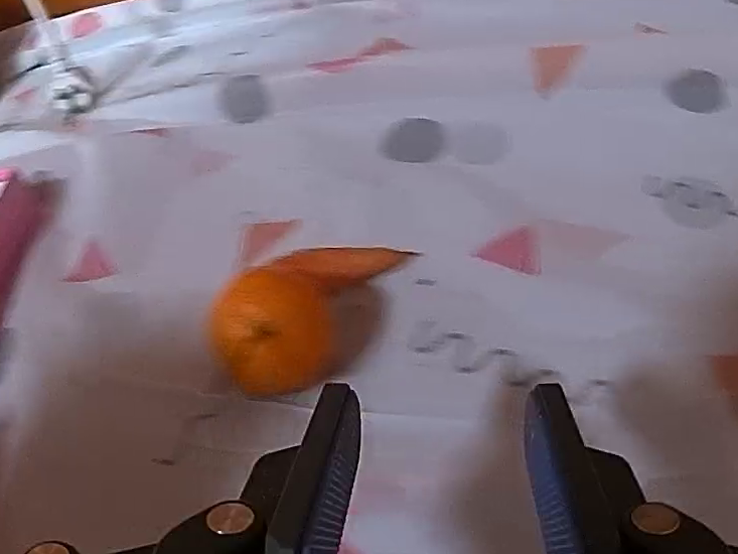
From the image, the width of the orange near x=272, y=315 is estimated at 38 mm.
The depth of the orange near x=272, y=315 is 179 mm.
